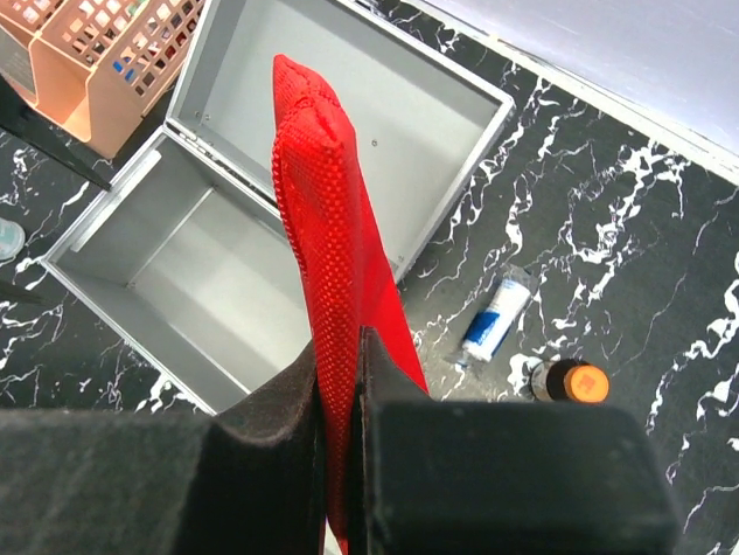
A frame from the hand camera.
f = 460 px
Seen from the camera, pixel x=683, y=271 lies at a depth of 46.0 cm.
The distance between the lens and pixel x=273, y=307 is 48.3 cm.
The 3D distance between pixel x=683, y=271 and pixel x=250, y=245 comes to 45.0 cm.
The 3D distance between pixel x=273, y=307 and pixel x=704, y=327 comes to 43.3 cm.
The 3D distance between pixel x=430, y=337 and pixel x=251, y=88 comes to 28.8 cm.
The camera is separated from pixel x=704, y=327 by 44.7 cm.
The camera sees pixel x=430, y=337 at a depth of 46.6 cm.
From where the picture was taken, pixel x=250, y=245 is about 50.1 cm away.
